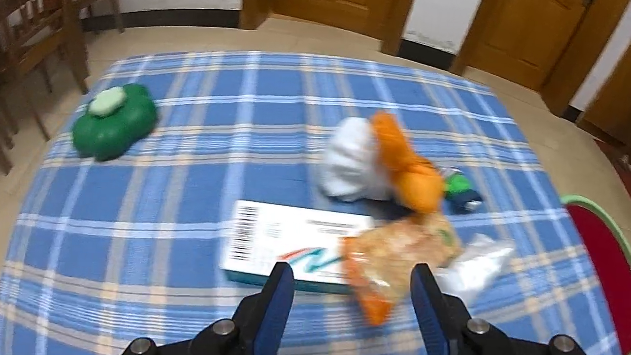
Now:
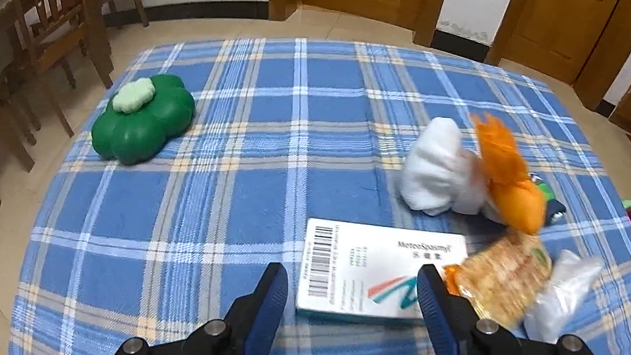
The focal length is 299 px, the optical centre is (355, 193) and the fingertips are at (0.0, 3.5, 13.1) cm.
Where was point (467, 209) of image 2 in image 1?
[377, 195]
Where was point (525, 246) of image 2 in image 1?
[429, 226]
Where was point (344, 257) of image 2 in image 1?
[262, 230]
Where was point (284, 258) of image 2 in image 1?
[220, 234]
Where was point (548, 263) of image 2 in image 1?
[457, 243]
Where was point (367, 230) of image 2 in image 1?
[282, 209]
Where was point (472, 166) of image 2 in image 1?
[376, 157]
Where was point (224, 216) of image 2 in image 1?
[175, 201]
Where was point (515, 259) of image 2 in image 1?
[414, 235]
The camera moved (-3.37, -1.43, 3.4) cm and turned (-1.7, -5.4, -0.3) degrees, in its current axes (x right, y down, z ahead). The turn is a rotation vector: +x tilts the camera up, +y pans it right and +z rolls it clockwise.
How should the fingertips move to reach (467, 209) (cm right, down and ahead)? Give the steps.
Match in image 1: (377, 195)
Lens distortion: too large to triangulate
Depth by eye ~ 17.3 cm
Right of the camera ~ 6.8 cm
Down from the camera ~ 1.0 cm
Offset = (right, down, depth) - fingertips = (6.8, 1.0, 17.3) - (0.0, 3.5, 13.1) = (6.8, -2.5, 4.2) cm
Would closing now pinch that exact spot? no
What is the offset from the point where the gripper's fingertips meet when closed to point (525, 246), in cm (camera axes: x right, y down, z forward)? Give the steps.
Match in image 1: (429, 226)
Lens distortion: too large to triangulate
Depth by eye ~ 15.2 cm
Right of the camera ~ 9.9 cm
Down from the camera ~ 3.1 cm
Offset = (right, down, depth) - fingertips = (9.9, 3.1, 15.2) - (0.0, 3.5, 13.1) = (9.9, -0.4, 2.1) cm
Would closing now pinch that exact spot? no
